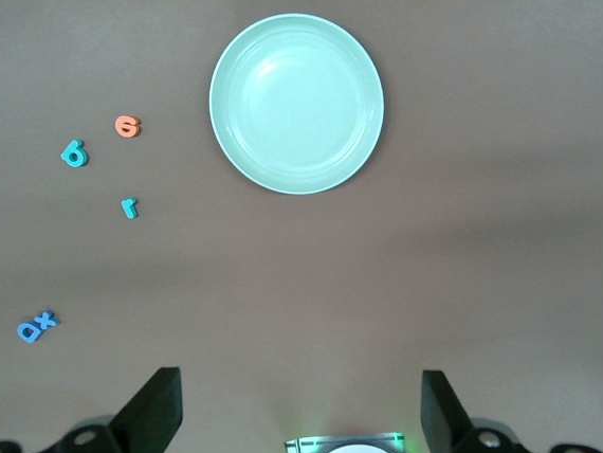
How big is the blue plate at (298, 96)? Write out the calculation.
Real size ~ 19.9 cm
Opposite edges: (233, 40), (360, 167)
Size in the image = sqrt((360 - 233)**2 + (167 - 40)**2) = 180 px
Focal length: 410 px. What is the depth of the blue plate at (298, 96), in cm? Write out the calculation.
Distance = focal length * real size / size in the image = 410 * 19.9 / 180 = 45.3 cm
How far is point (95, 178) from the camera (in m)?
0.521
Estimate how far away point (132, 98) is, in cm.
48.7
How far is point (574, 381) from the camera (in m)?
0.628
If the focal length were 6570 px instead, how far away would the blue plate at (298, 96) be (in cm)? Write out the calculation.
Distance = focal length * real size / size in the image = 6570 * 19.9 / 180 = 726.3 cm
